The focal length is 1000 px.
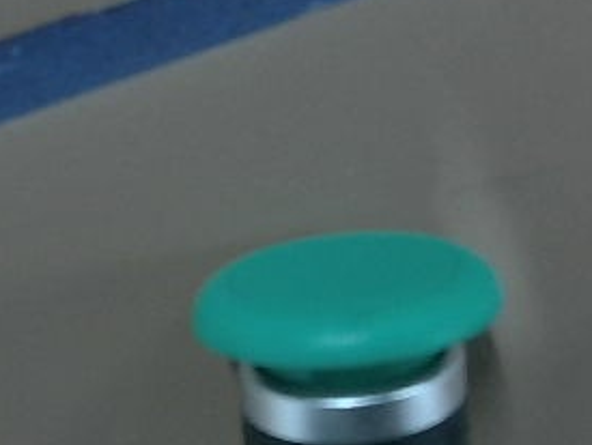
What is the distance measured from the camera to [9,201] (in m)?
0.137

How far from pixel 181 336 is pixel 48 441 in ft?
0.082

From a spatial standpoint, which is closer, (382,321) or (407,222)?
(382,321)

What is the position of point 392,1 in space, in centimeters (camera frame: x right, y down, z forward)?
(1.3, -3.1, 14.2)

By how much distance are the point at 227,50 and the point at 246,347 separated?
42 millimetres

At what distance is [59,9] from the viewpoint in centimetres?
13.5

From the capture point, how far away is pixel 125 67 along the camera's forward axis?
13.7 cm

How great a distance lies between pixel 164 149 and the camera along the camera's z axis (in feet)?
0.459

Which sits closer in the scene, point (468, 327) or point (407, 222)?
point (468, 327)

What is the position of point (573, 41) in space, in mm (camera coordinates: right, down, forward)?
(40, -26, 147)

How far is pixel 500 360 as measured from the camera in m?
0.154

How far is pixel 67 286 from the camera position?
5.54 inches

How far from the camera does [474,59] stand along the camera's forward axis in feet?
0.477

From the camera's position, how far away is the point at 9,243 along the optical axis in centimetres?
13.8

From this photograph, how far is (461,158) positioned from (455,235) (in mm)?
11

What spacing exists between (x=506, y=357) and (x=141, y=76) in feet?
0.228

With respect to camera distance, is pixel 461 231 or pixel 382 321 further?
pixel 461 231

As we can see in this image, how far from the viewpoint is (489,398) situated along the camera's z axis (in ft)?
0.508

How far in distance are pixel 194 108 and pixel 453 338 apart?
4.8 cm

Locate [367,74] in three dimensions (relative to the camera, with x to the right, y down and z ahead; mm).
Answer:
(10, -21, 143)
